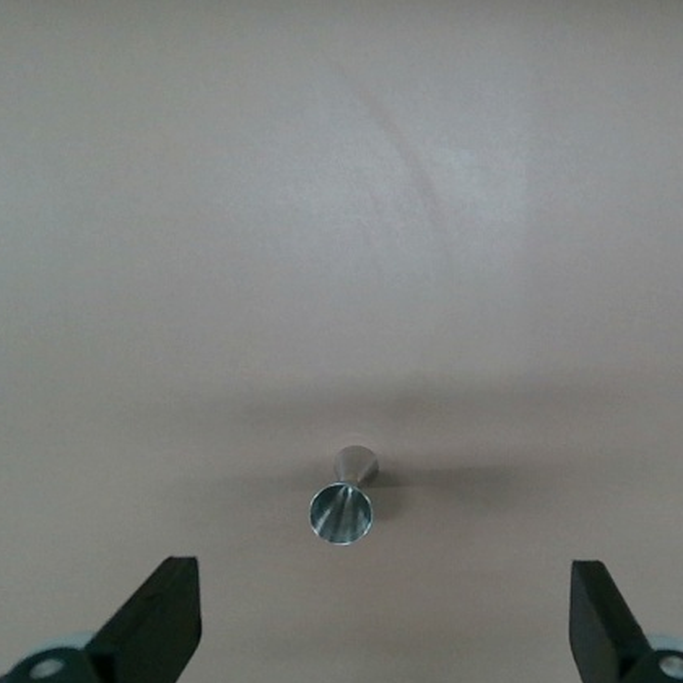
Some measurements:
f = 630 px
**Horizontal alignment with the metal jigger at (342, 508) requires moving which way, left or right? Reply in plain English.**
My answer: left.

**Does the TCP fall short of the metal jigger at (342, 508) after 100 mm along its heading?**
Yes.

